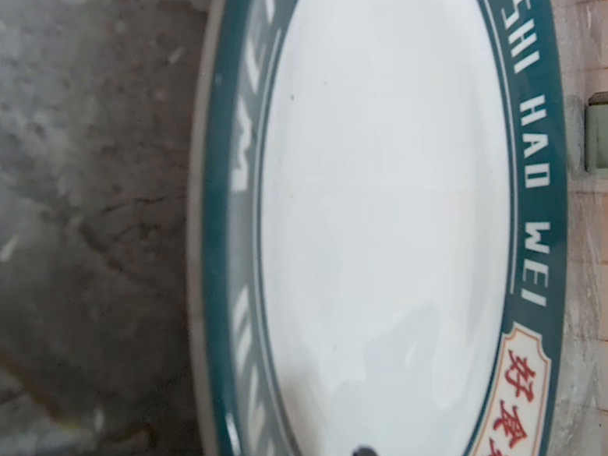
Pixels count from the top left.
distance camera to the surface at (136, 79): 79 millimetres
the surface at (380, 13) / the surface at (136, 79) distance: 67 millimetres
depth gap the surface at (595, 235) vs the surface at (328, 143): 329 millimetres
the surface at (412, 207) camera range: 144 millimetres
